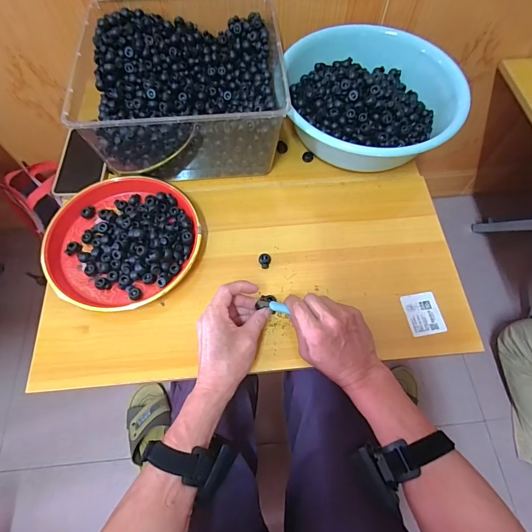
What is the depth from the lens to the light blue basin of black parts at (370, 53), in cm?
57.5
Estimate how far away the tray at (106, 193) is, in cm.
53.0
